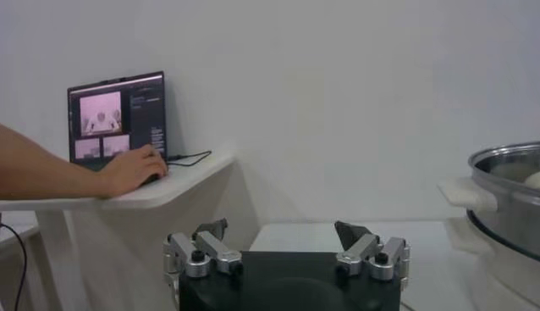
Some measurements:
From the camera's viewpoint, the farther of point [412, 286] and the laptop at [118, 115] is the laptop at [118, 115].
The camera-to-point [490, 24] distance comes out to twenty-three inches.
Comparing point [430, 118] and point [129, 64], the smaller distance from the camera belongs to point [430, 118].
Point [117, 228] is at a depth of thirty-seven inches.
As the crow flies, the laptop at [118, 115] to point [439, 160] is thirty-five inches.
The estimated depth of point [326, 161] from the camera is twenty-nine inches.
